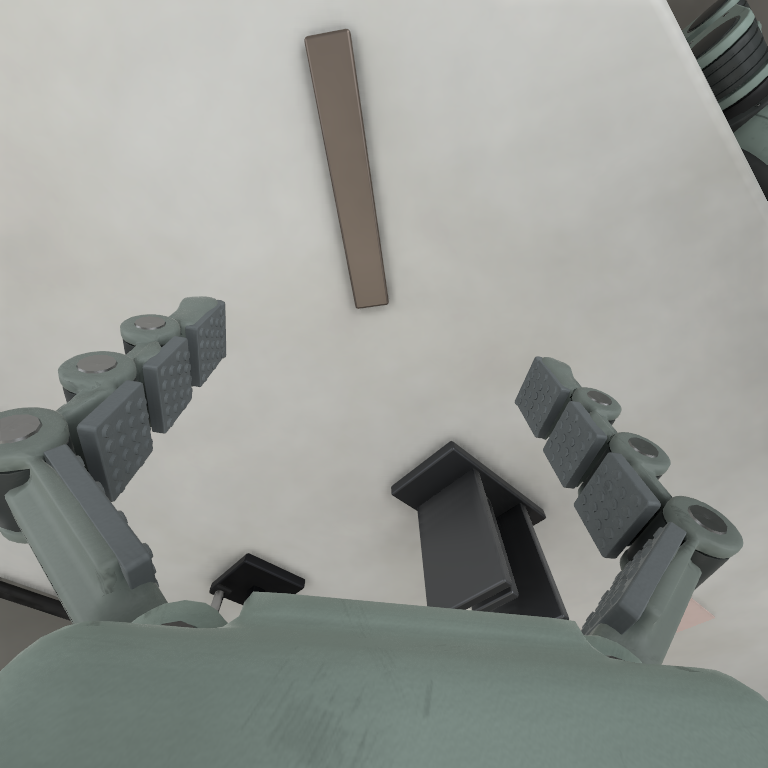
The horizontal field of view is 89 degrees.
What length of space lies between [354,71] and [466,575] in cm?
48.5

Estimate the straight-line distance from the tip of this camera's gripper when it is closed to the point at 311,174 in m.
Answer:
0.273

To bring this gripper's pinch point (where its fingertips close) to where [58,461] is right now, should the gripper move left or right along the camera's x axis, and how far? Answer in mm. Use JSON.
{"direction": "left", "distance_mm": 56}

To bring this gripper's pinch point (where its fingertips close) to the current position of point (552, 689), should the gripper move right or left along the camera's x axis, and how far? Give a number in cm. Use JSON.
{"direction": "right", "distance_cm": 1.8}

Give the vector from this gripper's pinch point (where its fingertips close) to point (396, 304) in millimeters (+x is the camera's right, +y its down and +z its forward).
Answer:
(14, -74, 264)

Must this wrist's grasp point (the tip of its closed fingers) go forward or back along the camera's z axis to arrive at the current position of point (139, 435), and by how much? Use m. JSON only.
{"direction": "back", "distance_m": 0.057}

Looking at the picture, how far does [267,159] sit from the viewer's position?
13.41 inches

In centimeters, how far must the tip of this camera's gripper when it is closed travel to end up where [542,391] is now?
6.1

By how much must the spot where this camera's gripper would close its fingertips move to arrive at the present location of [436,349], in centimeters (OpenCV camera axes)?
(6.1, -2.8, 29.4)

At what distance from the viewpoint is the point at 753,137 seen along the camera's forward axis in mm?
510

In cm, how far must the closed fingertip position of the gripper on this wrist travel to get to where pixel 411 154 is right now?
27.0

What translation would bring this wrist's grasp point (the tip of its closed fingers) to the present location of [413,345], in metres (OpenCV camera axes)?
(0.034, -0.033, 0.291)

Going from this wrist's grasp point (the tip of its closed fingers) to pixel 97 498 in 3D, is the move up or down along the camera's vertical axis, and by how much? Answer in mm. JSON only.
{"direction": "down", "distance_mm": 30}

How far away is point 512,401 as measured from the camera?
48.4cm

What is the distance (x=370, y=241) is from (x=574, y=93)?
204 millimetres

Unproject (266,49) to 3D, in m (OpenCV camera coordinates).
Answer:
(-0.091, -0.260, 0.301)

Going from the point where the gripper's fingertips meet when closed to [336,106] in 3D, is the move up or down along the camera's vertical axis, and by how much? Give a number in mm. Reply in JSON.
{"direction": "up", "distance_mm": 214}

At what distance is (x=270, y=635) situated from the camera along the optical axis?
4.1cm

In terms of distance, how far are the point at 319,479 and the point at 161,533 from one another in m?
0.286

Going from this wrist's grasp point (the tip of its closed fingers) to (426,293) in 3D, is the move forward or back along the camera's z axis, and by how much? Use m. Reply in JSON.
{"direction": "forward", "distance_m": 0.258}
